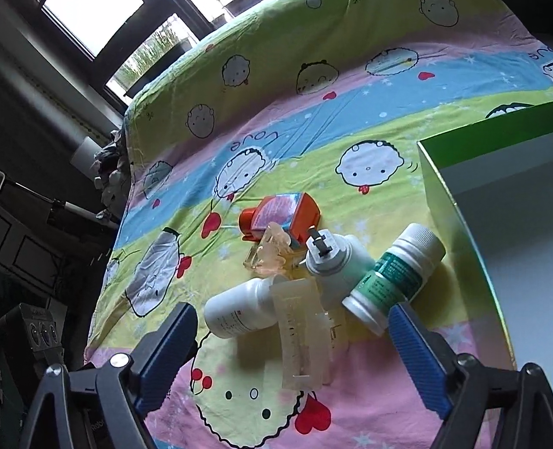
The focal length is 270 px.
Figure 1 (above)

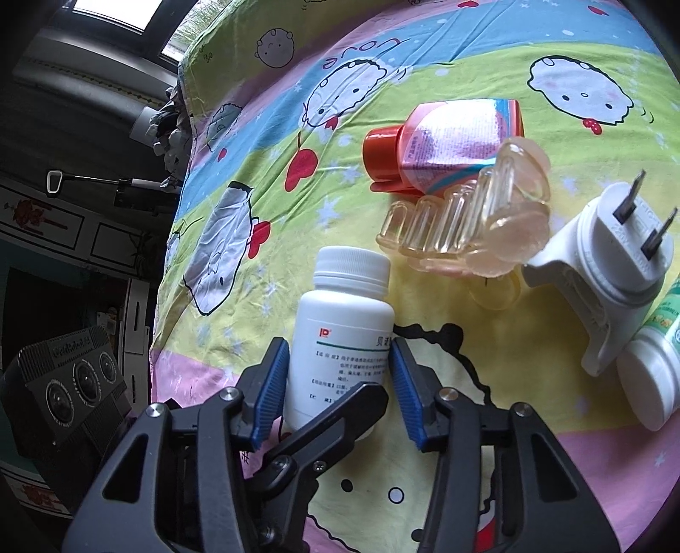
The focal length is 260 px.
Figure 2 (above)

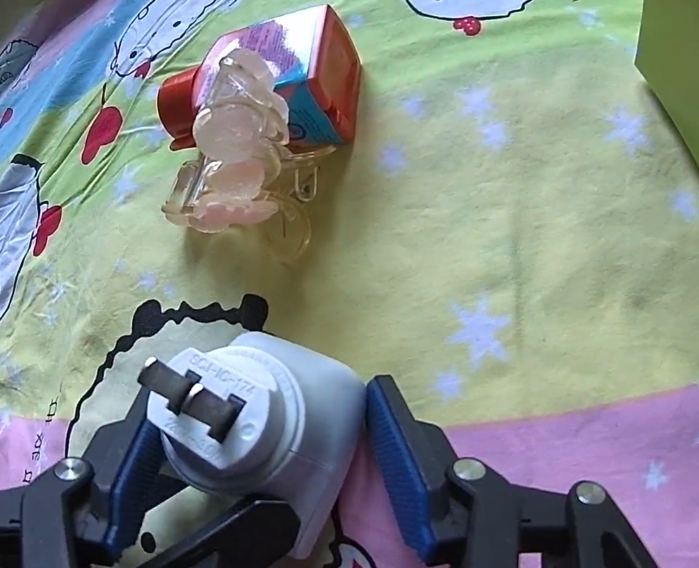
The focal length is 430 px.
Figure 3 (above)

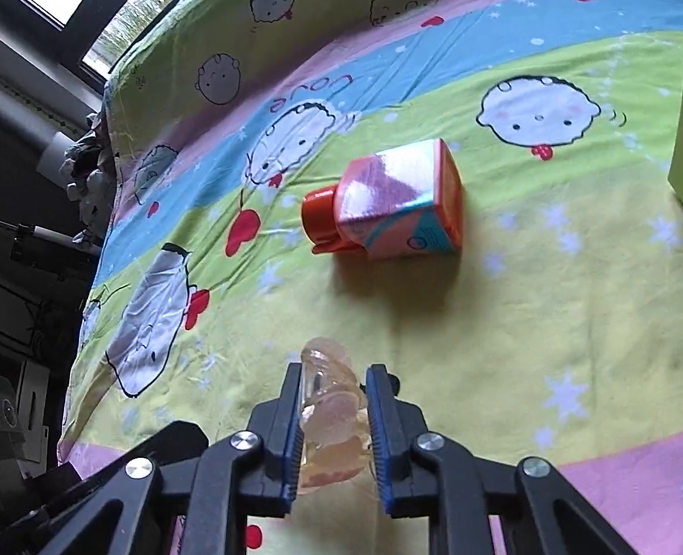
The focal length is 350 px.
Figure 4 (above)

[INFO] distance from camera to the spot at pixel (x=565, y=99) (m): 0.160
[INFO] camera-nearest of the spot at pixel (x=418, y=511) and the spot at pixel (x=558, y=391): spot at pixel (x=418, y=511)
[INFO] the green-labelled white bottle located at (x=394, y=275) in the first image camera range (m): 0.160
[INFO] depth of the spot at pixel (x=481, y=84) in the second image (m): 0.121
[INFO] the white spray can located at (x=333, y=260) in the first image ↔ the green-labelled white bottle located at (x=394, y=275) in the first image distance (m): 0.044
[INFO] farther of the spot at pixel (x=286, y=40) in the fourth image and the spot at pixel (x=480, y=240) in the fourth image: spot at pixel (x=286, y=40) in the fourth image
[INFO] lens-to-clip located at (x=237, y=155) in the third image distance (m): 0.097
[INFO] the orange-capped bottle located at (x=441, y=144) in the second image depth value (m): 0.094
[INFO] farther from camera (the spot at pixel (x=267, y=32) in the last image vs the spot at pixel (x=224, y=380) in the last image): spot at pixel (x=267, y=32) in the last image
